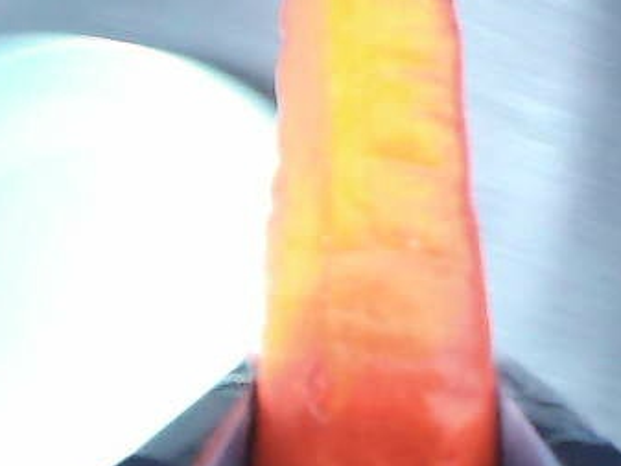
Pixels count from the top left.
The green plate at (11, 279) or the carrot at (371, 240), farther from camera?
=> green plate
